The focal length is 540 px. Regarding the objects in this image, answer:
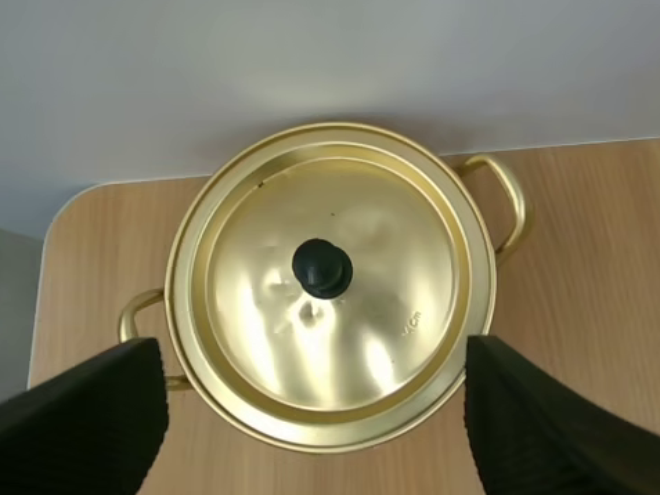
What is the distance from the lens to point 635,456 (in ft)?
0.20

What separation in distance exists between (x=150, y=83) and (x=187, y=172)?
0.425 feet

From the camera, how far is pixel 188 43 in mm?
227

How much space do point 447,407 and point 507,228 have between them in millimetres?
117

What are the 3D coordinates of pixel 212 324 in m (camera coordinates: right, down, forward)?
(-0.061, 0.040, 0.291)

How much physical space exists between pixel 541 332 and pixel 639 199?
10.7 centimetres

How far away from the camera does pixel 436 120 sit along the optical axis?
0.31 metres

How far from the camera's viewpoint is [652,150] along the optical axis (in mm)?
332

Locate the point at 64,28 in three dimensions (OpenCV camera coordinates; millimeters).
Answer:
(-104, -86, 214)

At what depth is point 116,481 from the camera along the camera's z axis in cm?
10.0

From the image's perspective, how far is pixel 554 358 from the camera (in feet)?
1.05

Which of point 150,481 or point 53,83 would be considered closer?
point 53,83

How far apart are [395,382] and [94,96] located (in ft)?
0.67

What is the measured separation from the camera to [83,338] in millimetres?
385

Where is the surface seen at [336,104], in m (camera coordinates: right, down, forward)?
(0.004, -0.078, 0.290)

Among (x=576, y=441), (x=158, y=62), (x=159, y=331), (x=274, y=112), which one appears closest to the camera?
(x=576, y=441)

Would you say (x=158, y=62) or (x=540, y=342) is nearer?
(x=158, y=62)

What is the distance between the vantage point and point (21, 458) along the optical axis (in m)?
0.08

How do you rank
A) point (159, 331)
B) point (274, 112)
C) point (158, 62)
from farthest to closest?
point (159, 331), point (274, 112), point (158, 62)

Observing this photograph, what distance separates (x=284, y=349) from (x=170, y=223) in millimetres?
158

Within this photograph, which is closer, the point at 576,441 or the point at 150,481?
the point at 576,441

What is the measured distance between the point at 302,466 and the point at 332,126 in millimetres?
206

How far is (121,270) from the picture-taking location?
15.36 inches
